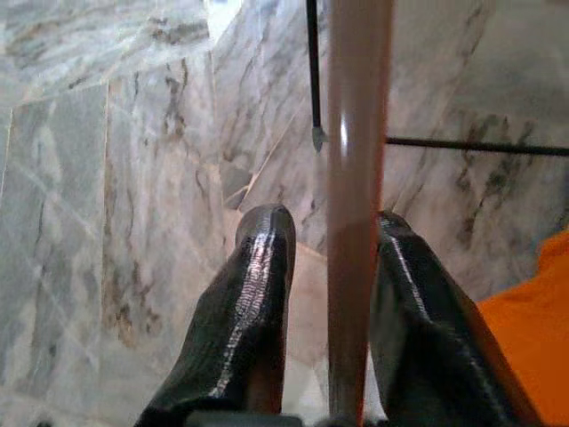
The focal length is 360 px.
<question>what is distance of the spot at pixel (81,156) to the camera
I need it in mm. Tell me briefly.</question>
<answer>Maybe 959 millimetres.</answer>
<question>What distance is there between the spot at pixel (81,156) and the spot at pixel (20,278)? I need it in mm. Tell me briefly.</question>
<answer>Roughly 337 millimetres.</answer>
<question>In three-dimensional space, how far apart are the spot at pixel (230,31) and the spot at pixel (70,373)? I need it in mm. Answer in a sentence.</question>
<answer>My estimate is 923 millimetres.</answer>
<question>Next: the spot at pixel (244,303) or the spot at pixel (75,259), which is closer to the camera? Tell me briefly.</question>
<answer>Should be the spot at pixel (244,303).</answer>
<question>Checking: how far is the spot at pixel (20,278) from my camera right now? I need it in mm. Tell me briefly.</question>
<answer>Depth: 894 millimetres.</answer>
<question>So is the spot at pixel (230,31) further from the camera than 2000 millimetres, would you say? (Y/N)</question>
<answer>N</answer>
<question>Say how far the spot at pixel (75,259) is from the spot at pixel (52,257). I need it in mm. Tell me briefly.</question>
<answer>Just about 66 millimetres.</answer>
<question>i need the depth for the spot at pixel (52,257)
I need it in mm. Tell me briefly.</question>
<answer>Approximately 894 millimetres.</answer>
